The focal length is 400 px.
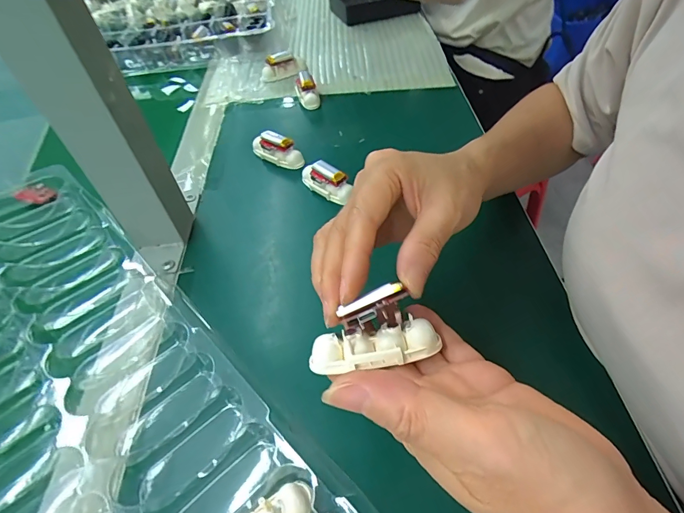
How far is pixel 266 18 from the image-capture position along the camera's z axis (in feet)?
1.994

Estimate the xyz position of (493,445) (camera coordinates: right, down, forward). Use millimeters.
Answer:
(48, 59, 119)

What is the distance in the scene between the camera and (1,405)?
268 millimetres

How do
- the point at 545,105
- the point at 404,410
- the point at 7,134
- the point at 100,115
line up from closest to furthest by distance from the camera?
the point at 404,410 < the point at 100,115 < the point at 545,105 < the point at 7,134

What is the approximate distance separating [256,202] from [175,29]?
0.404m

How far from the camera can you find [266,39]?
60.4 centimetres

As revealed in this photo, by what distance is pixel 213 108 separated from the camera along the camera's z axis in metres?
0.503

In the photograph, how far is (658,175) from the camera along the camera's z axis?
0.181 m

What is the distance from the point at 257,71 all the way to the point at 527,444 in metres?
0.581

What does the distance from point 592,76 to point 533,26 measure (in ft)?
1.601

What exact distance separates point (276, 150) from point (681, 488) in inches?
15.64

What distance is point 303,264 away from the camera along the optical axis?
333mm

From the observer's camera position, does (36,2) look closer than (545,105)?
Yes

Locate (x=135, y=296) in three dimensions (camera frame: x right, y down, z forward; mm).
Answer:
(-155, 30, 318)

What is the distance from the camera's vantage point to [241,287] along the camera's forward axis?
31.9cm

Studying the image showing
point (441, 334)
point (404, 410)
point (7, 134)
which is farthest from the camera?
point (7, 134)

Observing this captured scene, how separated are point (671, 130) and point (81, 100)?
328 mm

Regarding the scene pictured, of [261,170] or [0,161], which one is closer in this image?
[261,170]

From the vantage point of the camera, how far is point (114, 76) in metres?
0.268

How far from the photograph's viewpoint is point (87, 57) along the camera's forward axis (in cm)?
24.8

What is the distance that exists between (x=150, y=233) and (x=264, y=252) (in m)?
0.093

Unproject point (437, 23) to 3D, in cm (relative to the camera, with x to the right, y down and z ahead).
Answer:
(18.6, -44.7, 74.5)

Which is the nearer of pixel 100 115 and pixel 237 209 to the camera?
pixel 100 115
